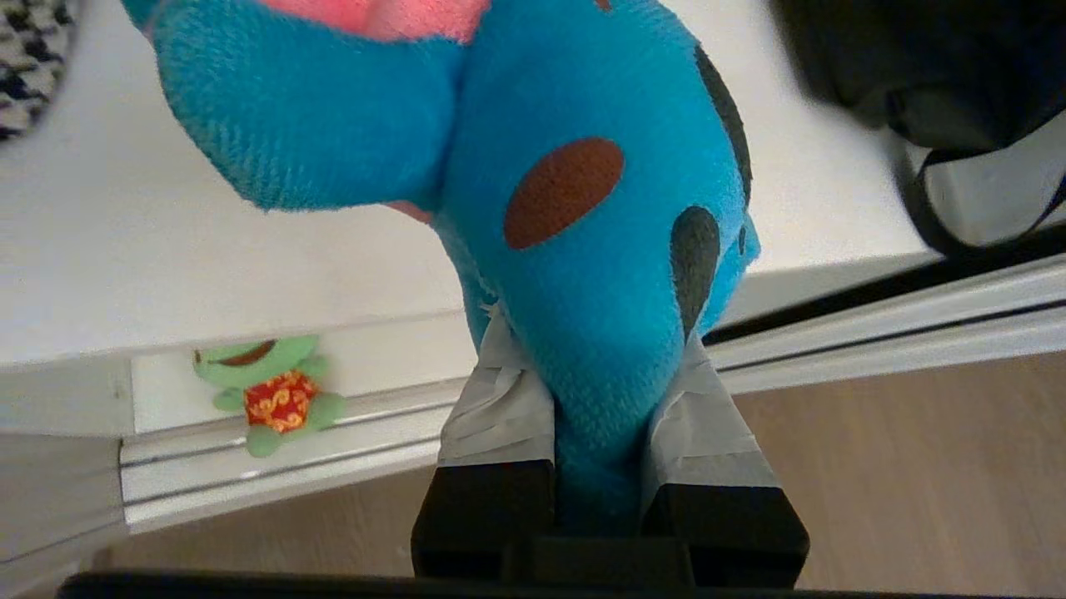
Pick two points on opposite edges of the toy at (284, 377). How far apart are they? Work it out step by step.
Real size ≈ 12.7 cm
Endpoints: (221, 409), (323, 358)
Size in pixels = √((323 - 221)² + (409 - 358)²) = 114 px
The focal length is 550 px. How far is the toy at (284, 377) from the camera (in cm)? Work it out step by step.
Depth = focal length × real size / size in pixels = 550 × 12.7 / 114 = 61.3 cm
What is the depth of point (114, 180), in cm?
24.6
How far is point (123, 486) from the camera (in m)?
0.580
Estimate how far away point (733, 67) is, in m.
0.429
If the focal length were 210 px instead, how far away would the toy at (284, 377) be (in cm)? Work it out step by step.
Depth = focal length × real size / size in pixels = 210 × 12.7 / 114 = 23.4 cm
